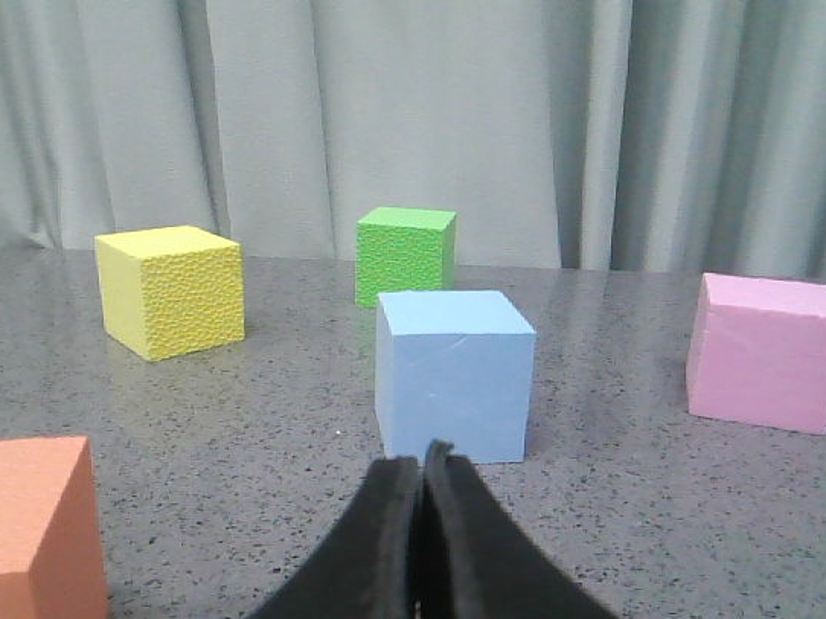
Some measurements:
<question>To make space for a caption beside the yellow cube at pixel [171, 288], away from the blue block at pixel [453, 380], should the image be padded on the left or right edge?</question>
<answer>left</answer>
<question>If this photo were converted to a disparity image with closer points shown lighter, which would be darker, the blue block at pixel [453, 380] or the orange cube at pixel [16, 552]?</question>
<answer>the blue block</answer>
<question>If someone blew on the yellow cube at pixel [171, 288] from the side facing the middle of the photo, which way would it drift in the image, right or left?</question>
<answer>left</answer>
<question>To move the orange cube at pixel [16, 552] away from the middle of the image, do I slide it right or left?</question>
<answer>left</answer>
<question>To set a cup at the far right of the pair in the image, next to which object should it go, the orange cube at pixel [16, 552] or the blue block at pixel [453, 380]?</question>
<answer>the blue block</answer>
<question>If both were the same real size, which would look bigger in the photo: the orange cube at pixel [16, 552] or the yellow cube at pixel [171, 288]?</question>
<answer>the orange cube</answer>
